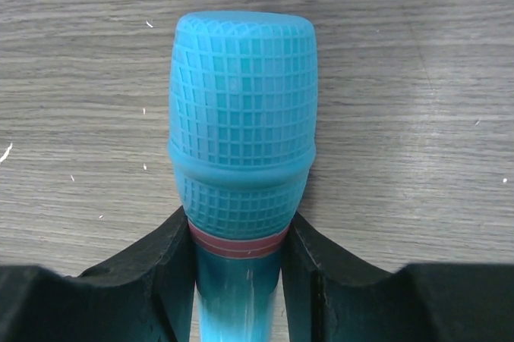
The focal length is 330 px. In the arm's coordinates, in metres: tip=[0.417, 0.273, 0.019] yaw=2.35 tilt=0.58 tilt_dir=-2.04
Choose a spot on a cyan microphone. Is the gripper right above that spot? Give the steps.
Cyan microphone: pixel (242, 115)
Spot straight below the gripper: (239, 212)
Gap right in the image ≈ 0.012 m
Gap up in the image ≈ 0.051 m
Image right, in the arm's axes = (cos(yaw), sin(yaw)) = (cos(2.35), sin(2.35)) = (-0.703, 0.711)
Image up, in the arm's axes = (-sin(yaw), cos(yaw)) = (-0.711, -0.703)
Move = gap right * image right + gap up * image up = 0.012 * (-0.703, 0.711) + 0.051 * (-0.711, -0.703) = (-0.045, -0.027) m
Goal = tip + move = (0.417, 0.273) + (-0.045, -0.027) = (0.372, 0.246) m
Length of the move = sqrt((-0.045)^2 + (-0.027)^2) = 0.052 m
Lined up (within 0.02 m)? 0.052 >= 0.02, so no
